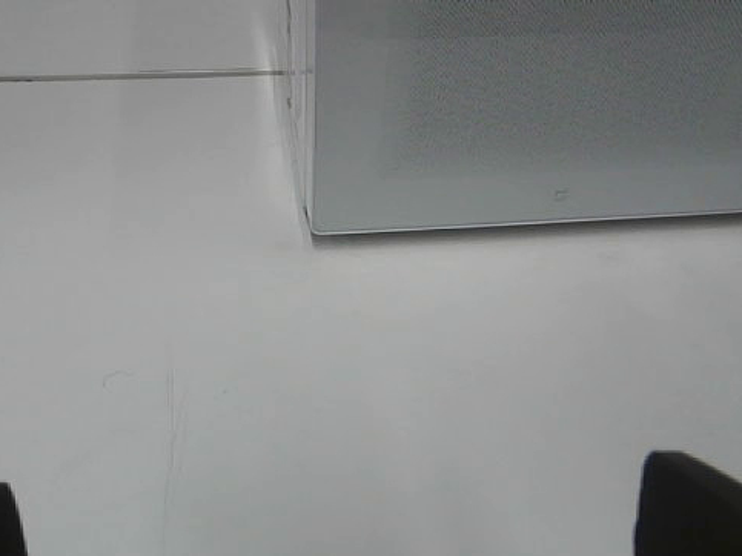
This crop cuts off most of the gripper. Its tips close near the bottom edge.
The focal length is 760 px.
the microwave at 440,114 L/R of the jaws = Right.
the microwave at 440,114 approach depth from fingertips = 0.39 m.
